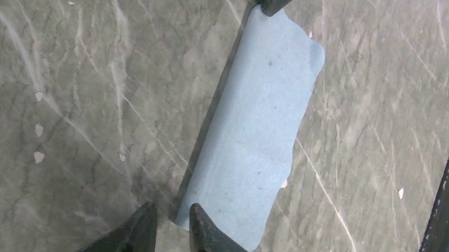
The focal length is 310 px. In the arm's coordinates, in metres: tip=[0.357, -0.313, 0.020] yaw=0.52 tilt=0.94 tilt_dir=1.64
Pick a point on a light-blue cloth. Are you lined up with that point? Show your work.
Light-blue cloth: pixel (243, 164)
Spot straight below the gripper: (162, 204)
Offset right in the picture: about 0.051 m
Offset up in the picture: about 0.019 m
Picture right, in the arm's axes = (cos(yaw), sin(yaw)) = (cos(0.52), sin(0.52)) = (0.868, 0.497)
Picture up, in the arm's axes = (-sin(yaw), cos(yaw)) = (-0.497, 0.868)
Move = offset right * picture right + offset up * picture up = 0.051 * (0.868, 0.497) + 0.019 * (-0.497, 0.868) = (0.035, 0.042) m
New position = tip + move = (0.357, -0.313) + (0.035, 0.042) = (0.392, -0.271) m
Distance to move = sqrt(0.035^2 + 0.042^2) = 0.055 m
Lined up (within 0.02 m)? 0.055 >= 0.02, so no
